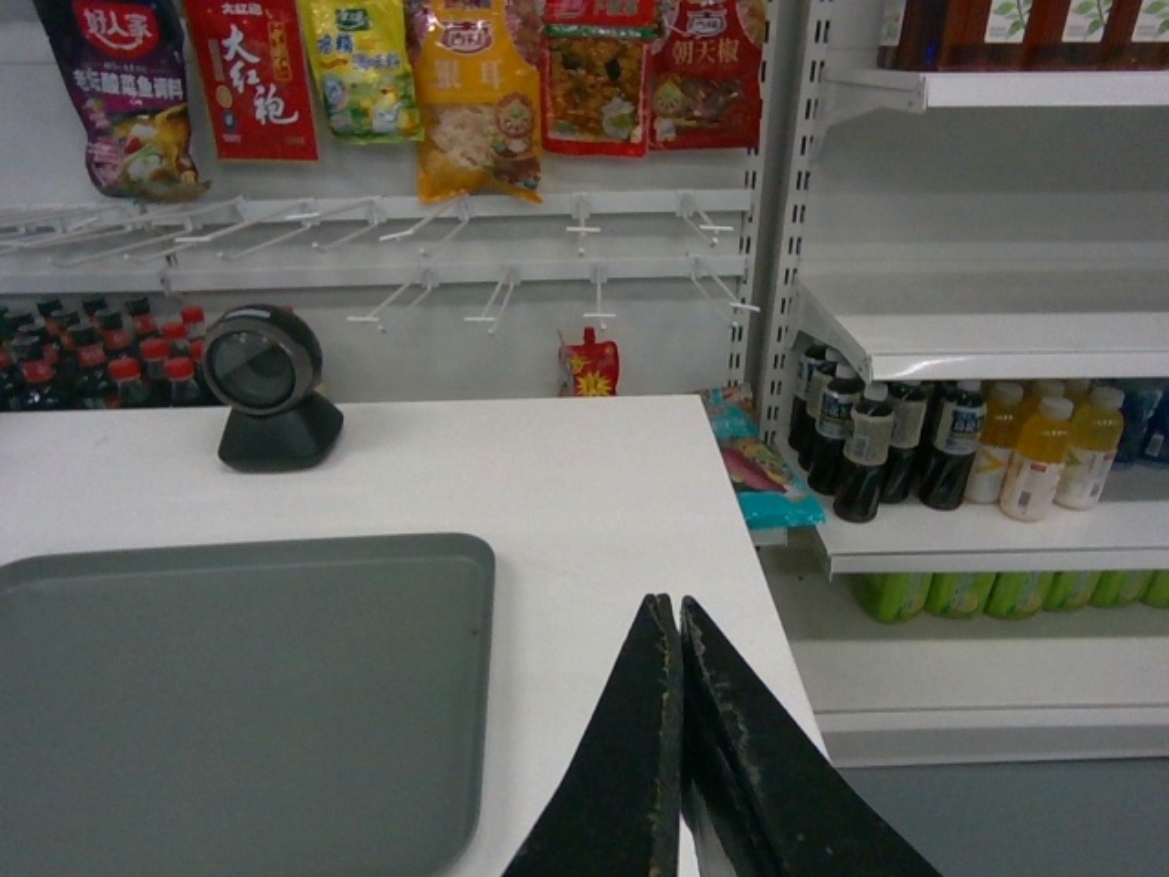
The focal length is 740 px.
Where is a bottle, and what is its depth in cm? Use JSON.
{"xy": [1042, 452], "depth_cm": 101.8}
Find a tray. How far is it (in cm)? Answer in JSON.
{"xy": [262, 707], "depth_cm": 40.7}
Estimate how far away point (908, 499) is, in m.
1.109
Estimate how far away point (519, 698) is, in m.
0.414
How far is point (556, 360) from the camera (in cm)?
120.5
